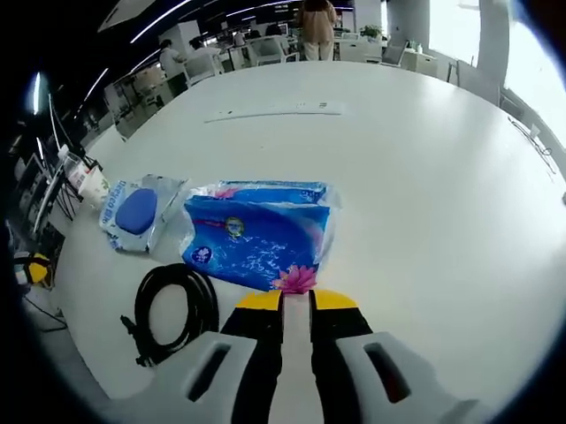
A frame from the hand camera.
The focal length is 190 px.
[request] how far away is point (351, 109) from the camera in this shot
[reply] 30.8 centimeters
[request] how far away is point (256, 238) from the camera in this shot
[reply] 15.4 centimeters
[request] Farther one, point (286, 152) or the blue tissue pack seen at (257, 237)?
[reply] point (286, 152)
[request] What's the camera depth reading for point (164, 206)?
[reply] 20.5 centimeters
